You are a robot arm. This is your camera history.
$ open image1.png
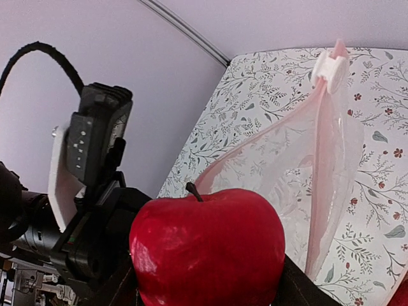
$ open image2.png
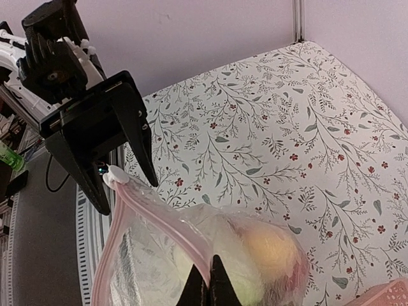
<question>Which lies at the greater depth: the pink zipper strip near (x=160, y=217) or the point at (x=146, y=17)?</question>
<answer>The point at (x=146, y=17), by depth.</answer>
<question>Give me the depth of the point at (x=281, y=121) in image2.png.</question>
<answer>It's about 0.486 m away.</answer>
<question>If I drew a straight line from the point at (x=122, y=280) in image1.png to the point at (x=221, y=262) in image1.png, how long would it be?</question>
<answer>About 0.038 m, straight-line.</answer>
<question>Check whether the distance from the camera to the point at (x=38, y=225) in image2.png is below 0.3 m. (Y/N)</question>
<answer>N</answer>
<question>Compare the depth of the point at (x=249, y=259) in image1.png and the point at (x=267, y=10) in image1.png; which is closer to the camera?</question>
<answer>It's the point at (x=249, y=259) in image1.png.</answer>
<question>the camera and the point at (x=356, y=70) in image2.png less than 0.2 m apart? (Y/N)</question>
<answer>N</answer>
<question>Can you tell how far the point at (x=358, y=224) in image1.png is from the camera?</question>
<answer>Roughly 0.265 m.</answer>
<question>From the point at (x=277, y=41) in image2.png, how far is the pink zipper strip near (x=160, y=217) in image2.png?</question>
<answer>I'd say 0.800 m.</answer>
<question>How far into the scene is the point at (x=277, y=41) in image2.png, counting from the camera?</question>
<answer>About 0.701 m from the camera.</answer>
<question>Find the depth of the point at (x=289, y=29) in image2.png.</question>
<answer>0.673 m from the camera.</answer>
